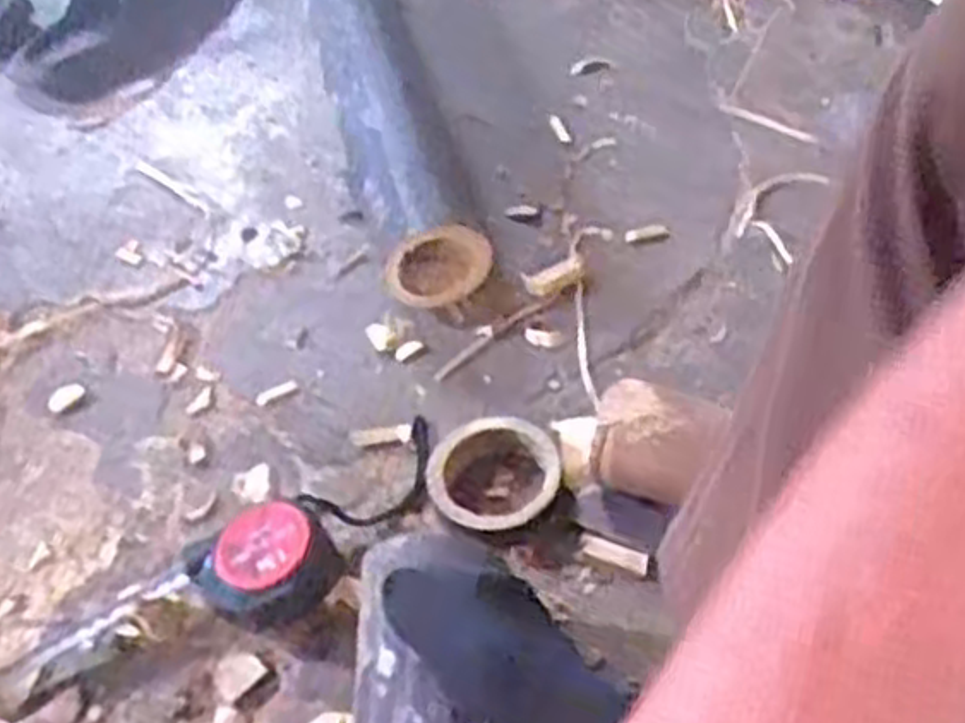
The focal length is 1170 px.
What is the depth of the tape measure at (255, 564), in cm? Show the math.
Endpoints: (207, 606), (325, 528)
Actual span ≈ 8.4 cm
Span in the image = √((325 − 207)² + (606 − 528)²) = 141 px
Distance = focal length × actual span ÷ span in the image = 1170 × 8.4 ÷ 141 = 69.7 cm
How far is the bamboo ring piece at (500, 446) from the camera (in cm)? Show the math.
Endpoints: (425, 475), (563, 475)
Actual span ≈ 8.7 cm
Span in the image = 563 − 425 = 138 px
Distance = focal length × actual span ÷ span in the image = 1170 × 8.7 ÷ 138 = 73.8 cm
